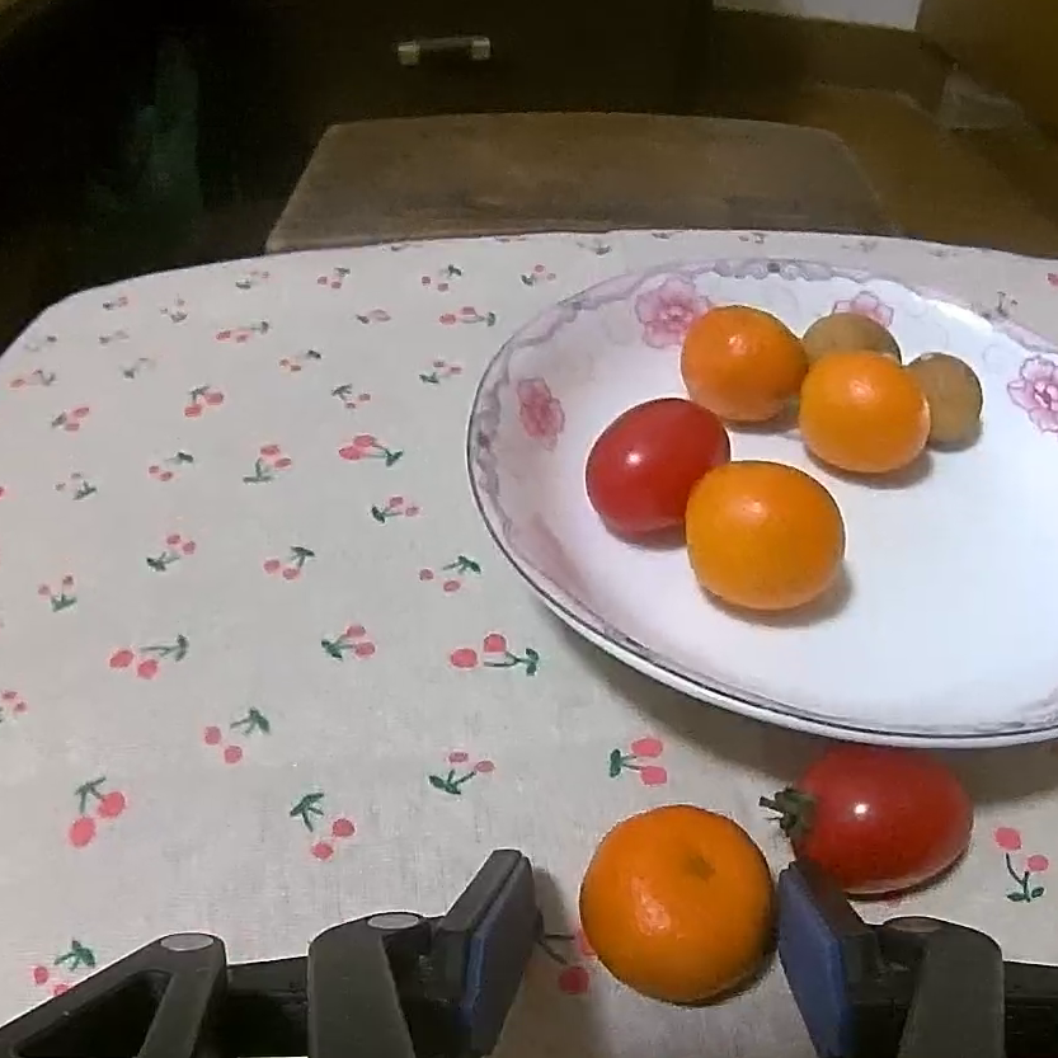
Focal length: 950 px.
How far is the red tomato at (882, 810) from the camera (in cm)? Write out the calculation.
Actual span: about 2.8 cm
Opposite edges: (869, 899), (891, 751)
Span in the image = sqrt((891 - 869)^2 + (899 - 751)^2) = 150 px
Distance from the camera = focal length * actual span / span in the image = 950 * 2.8 / 150 = 17.7 cm
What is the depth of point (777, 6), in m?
1.153
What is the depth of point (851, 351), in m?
0.244
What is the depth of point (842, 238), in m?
0.356
